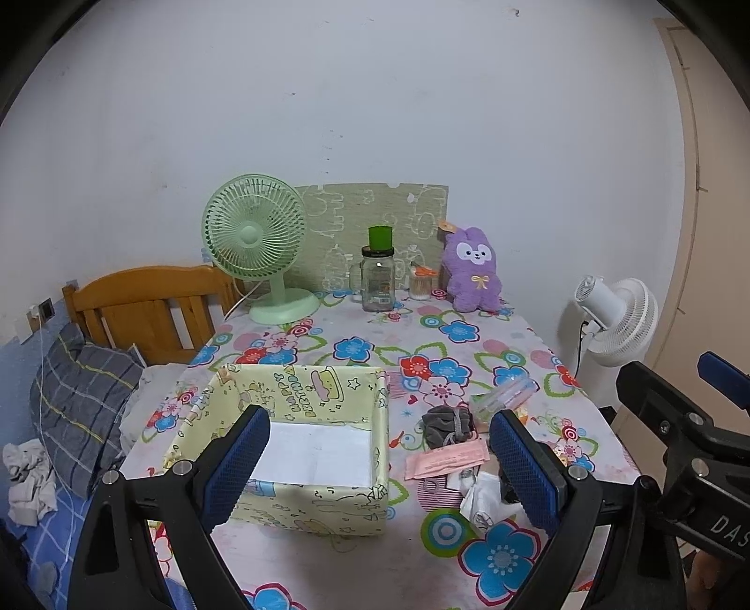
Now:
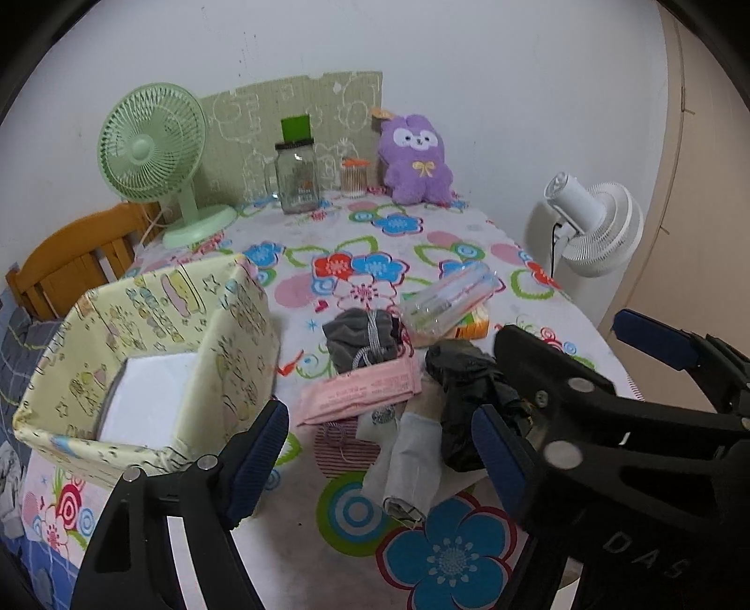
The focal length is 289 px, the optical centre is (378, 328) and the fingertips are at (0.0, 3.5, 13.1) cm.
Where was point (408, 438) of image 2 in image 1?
[483, 485]
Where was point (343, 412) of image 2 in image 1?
[441, 471]
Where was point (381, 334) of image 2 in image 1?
[463, 424]
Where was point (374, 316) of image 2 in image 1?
[458, 412]
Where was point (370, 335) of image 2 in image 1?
[455, 425]
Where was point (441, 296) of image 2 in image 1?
[500, 400]
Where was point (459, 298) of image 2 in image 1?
[511, 401]
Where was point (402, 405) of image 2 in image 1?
[478, 467]
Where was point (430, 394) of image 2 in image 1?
[492, 461]
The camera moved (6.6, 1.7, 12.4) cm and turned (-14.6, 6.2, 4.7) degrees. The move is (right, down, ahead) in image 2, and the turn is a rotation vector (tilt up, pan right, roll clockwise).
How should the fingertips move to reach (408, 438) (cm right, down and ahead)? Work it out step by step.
Match in image 1: (483, 485)
Lens distortion: too large to triangulate
Depth: about 14.8 cm
Right of the camera: about 1.6 cm
Down from the camera: about 6.0 cm
From the fingertips = (right, down, depth) - fingertips = (1.6, 6.0, 14.8) - (0.0, 3.5, 13.1) = (1.6, 2.5, 1.7) cm
If I closed now, would that point be between the fingertips? no
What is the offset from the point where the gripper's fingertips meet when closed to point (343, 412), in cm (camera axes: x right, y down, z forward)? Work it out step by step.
Match in image 1: (441, 471)
Lens distortion: too large to triangulate
Depth: about 18.1 cm
Right of the camera: about -2.2 cm
Down from the camera: about 5.5 cm
From the fingertips = (right, down, depth) - fingertips = (-2.2, 5.5, 18.1) - (0.0, 3.5, 13.1) = (-2.2, 2.0, 5.0) cm
If I closed now, would that point be between the fingertips? no
